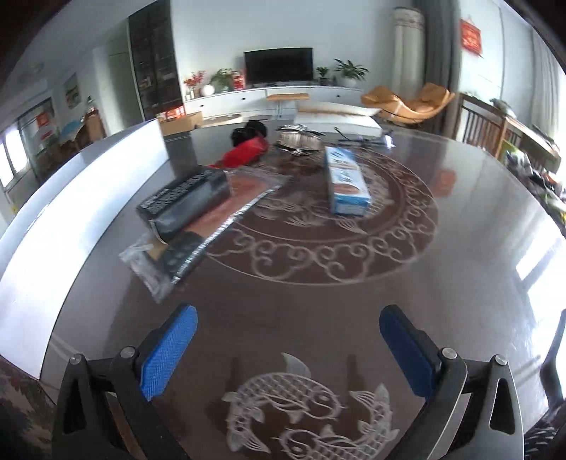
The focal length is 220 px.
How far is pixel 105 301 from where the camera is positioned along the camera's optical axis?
153 millimetres

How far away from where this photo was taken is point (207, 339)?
134 millimetres

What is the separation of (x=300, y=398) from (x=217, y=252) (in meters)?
0.140

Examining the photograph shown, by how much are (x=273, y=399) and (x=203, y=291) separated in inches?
3.89

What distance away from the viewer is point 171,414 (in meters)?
0.094

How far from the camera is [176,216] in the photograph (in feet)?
0.616

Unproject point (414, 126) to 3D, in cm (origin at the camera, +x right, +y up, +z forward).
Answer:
(143.2, 129.6, 187.2)

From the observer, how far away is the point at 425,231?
7.75 inches

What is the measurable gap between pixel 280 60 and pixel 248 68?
0.430m

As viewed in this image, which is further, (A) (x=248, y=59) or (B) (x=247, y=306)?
(A) (x=248, y=59)

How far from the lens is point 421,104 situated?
1.485 meters

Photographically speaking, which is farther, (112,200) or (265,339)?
(112,200)

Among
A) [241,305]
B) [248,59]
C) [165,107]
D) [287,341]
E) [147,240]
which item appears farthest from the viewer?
[165,107]

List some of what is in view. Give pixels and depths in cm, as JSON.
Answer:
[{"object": "long white cabinet", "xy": [265, 92], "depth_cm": 222.2}]

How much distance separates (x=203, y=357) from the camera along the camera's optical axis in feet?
0.411

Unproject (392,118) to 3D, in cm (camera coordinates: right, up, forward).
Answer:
(96.1, 112.8, 157.5)

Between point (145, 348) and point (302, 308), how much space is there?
10.8 centimetres

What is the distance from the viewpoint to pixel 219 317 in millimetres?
147
